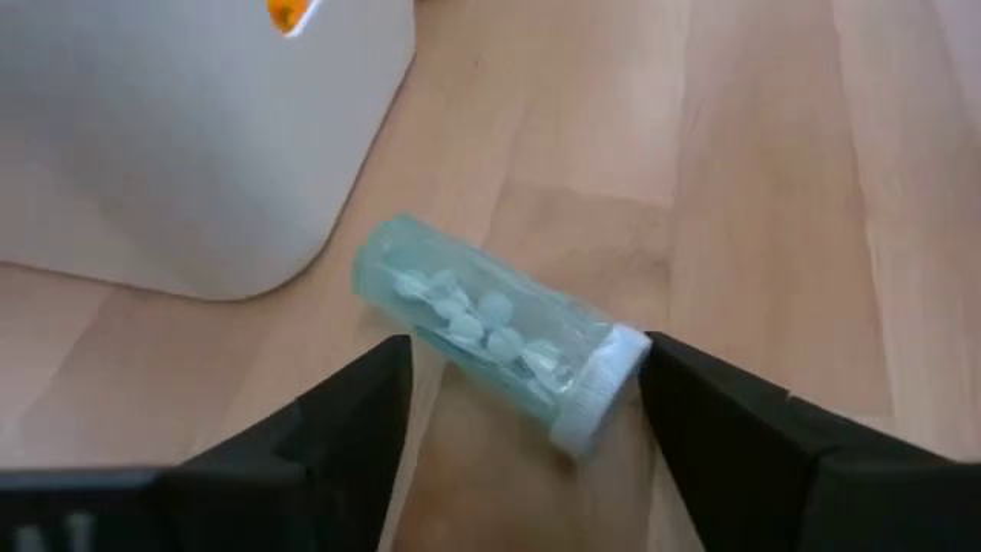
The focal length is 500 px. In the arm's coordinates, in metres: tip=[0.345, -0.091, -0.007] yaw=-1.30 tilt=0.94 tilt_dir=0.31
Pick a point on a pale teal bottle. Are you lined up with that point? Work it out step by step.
Pale teal bottle: at (529, 339)
Going straight down, the gripper lands at: (537, 361)
Error right in the picture: about -0.002 m
Error up in the picture: about -0.001 m
Picture right, in the arm's axes = (cos(yaw), sin(yaw)) = (cos(-1.30), sin(-1.30)) = (0.267, -0.964)
Picture up, in the arm's axes = (-sin(yaw), cos(yaw)) = (0.964, 0.267)
Move = error right * picture right + error up * picture up = -0.002 * (0.267, -0.964) + (-0.001) * (0.964, 0.267) = (-0.001, 0.002) m
New position = tip + move = (0.345, -0.091) + (-0.001, 0.002) = (0.344, -0.089) m
Length of the move = sqrt((-0.001)^2 + 0.002^2) = 0.002 m
Lined up (within 0.02 m)? 0.002 < 0.02, so yes
